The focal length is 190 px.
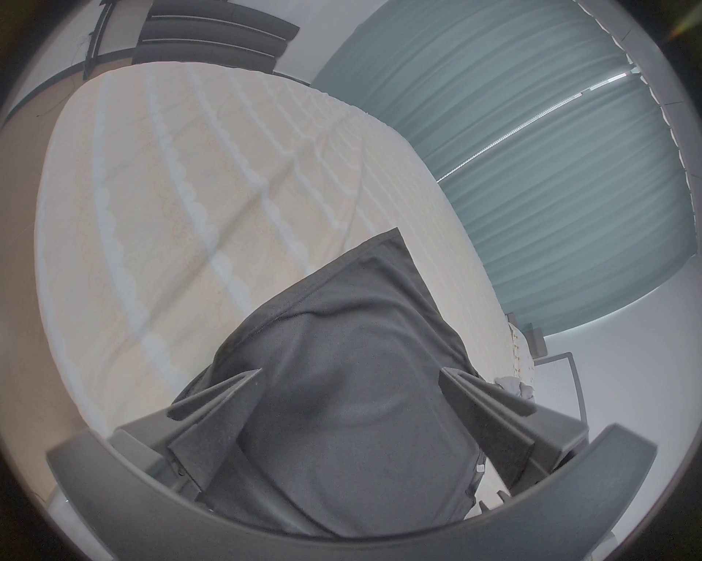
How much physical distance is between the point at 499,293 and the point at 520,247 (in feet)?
1.438

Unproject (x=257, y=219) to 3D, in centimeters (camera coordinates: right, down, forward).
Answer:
(-9.3, -6.1, 17.3)

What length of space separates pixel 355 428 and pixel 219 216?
0.238m

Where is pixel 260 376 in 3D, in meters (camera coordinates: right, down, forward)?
(-0.048, 0.052, 0.089)

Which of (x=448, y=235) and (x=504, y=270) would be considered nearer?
(x=448, y=235)

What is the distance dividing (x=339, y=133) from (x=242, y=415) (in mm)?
508

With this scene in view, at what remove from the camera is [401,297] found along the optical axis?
27.6 centimetres

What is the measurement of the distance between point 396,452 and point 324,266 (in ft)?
0.777

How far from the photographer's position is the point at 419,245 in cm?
41.1

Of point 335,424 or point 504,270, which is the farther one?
point 504,270

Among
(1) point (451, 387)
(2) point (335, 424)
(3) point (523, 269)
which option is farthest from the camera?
(3) point (523, 269)

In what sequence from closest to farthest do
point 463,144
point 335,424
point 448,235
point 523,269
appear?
point 335,424
point 448,235
point 463,144
point 523,269

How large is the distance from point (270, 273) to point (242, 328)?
61 mm

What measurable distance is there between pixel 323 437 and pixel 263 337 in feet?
0.336

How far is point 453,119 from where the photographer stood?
1008 mm

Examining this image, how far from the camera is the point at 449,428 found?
25.5 cm

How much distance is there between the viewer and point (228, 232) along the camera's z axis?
0.488 feet

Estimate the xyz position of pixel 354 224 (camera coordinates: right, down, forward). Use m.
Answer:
(0.006, -0.081, 0.270)

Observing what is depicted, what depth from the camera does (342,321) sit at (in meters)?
0.193

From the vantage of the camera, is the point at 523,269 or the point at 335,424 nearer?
the point at 335,424

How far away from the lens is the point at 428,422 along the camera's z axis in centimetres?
22.6

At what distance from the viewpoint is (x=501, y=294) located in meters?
1.377

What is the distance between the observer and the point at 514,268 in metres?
1.229
